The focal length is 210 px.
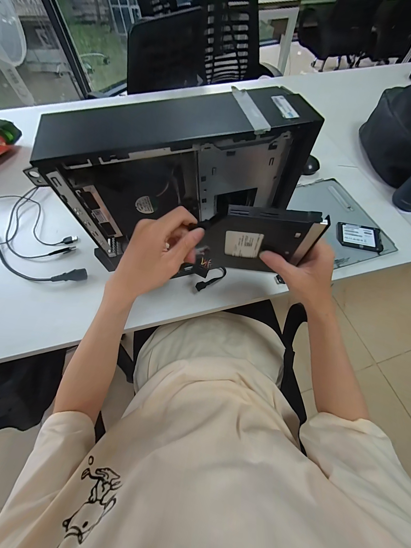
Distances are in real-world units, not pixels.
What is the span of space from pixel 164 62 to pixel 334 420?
1.387 meters

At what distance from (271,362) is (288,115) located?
0.450m

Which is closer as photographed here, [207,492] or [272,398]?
[207,492]

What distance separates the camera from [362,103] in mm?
761

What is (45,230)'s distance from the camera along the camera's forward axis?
543 millimetres

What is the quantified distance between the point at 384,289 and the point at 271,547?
4.616ft

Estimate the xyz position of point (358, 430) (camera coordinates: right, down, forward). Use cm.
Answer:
(22.7, 23.0, 31.4)

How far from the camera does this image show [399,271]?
116.9 cm

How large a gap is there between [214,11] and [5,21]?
1.259 meters

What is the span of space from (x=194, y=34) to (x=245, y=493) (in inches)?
61.64

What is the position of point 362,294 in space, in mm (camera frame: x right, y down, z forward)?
(954, 117, 1261)

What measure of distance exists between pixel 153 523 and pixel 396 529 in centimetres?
21.8

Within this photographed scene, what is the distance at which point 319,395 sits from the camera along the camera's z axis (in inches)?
14.49

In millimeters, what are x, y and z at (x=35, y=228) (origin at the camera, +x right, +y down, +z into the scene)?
(-432, -120, 542)

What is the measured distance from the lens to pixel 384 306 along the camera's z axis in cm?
117.1

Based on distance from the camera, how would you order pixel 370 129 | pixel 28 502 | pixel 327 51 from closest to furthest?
pixel 28 502
pixel 370 129
pixel 327 51

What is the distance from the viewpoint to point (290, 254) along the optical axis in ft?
0.907

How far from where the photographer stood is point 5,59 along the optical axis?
122.5cm

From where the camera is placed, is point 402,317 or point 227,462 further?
point 402,317

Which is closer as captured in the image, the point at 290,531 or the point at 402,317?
the point at 290,531

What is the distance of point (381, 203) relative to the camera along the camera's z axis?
1.840ft

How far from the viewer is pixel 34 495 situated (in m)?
0.233

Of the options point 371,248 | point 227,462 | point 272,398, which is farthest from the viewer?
point 371,248
